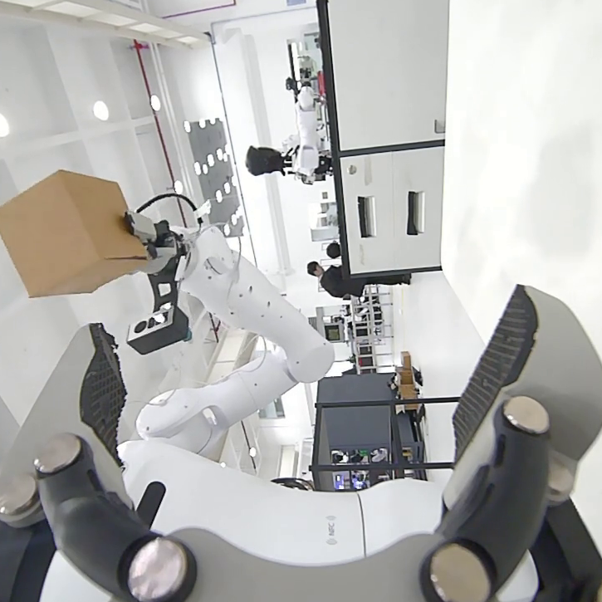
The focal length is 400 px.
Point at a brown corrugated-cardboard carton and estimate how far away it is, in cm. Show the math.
Position in the image: (66, 235)
Endpoints: (13, 261), (126, 206)
Size in the image = sqrt((126 - 13)**2 + (261 - 206)**2) = 126 px
Real size ~ 10.6 cm
Depth = focal length * real size / size in the image = 400 * 10.6 / 126 = 33.7 cm
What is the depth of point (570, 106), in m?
0.328
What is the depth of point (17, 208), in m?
0.322
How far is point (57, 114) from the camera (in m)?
4.635
